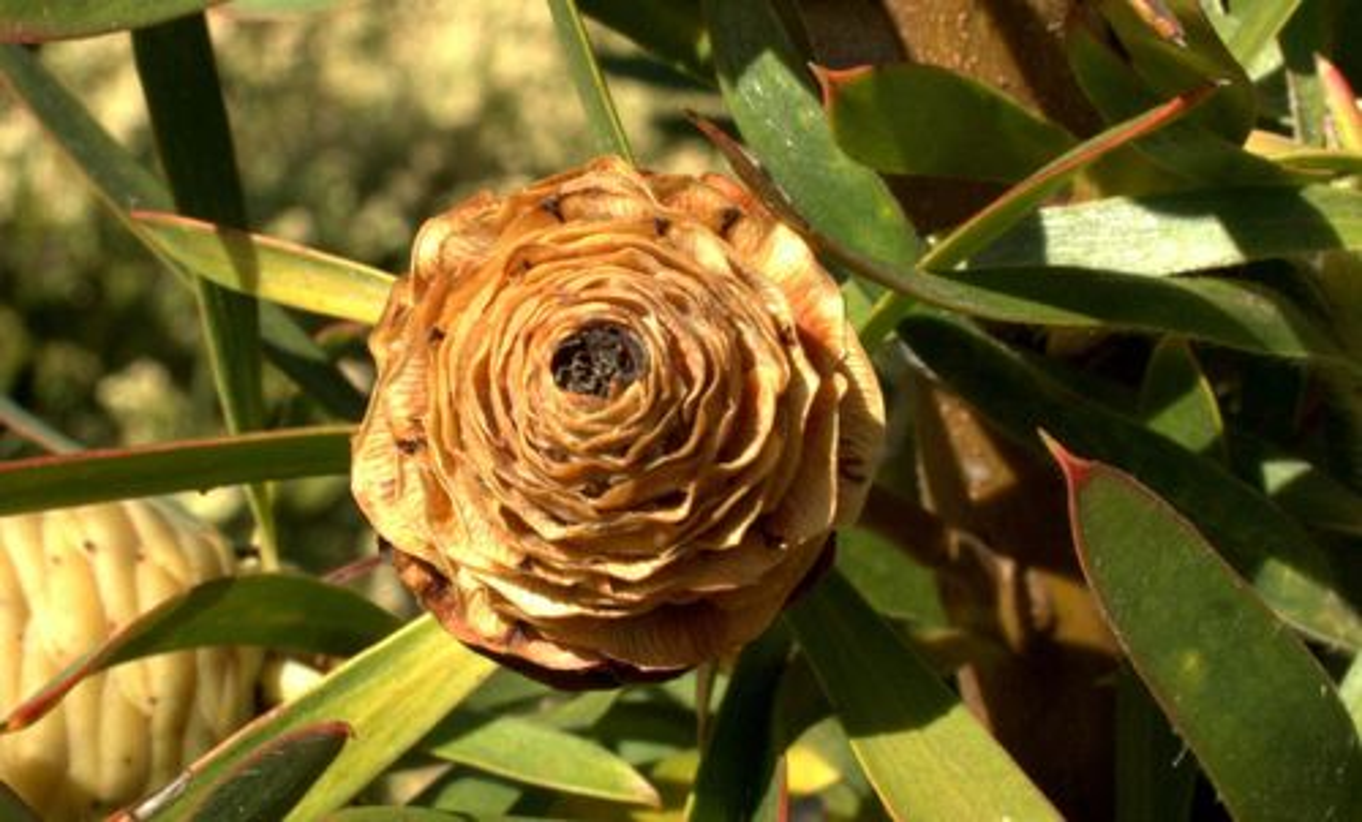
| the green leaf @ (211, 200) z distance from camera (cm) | 32 |
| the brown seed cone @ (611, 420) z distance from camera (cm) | 25 |
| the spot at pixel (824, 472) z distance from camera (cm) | 25 |
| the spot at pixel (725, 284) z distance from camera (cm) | 25 |
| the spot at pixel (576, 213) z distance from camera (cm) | 26 |
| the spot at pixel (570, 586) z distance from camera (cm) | 25 |
